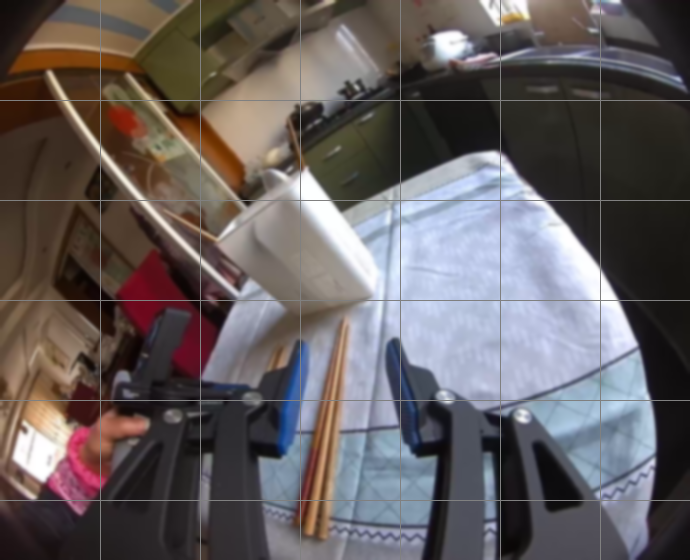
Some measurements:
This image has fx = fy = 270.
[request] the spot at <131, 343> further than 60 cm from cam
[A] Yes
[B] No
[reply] [A] Yes
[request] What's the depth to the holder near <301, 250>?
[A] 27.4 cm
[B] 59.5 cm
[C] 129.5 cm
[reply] [A] 27.4 cm
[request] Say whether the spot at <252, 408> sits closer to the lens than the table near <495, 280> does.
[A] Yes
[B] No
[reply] [A] Yes
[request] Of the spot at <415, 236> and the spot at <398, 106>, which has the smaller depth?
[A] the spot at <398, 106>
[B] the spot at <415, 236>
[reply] [B] the spot at <415, 236>
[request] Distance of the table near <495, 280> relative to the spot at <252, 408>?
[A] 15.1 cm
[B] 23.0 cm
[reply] [B] 23.0 cm
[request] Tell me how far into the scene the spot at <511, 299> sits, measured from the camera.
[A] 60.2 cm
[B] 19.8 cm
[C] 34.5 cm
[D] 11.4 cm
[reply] [B] 19.8 cm
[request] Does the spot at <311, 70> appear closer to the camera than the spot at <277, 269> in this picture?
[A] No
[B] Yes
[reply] [A] No
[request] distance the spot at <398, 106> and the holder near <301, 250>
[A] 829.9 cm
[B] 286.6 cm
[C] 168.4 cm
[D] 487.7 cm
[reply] [C] 168.4 cm
